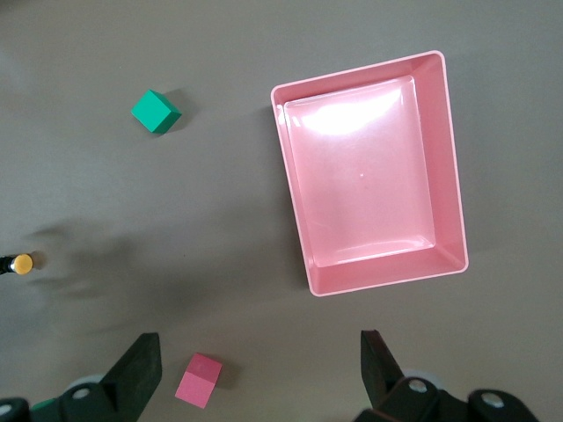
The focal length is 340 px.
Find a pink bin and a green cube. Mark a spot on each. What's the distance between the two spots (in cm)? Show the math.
Pink bin: pixel (369, 175), depth ≈ 58.9 cm
Green cube: pixel (156, 112), depth ≈ 54.2 cm
Gap in the image plane ≈ 36.4 cm
Depth gap = 58.9 - 54.2 = 4.7 cm
Total distance = sqrt(gap in the image plane^2 + depth gap^2) = sqrt(36.4^2 + 4.7^2) = 36.7 cm
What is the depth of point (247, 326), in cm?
65.9
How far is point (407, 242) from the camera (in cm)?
60.8
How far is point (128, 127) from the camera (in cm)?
59.8
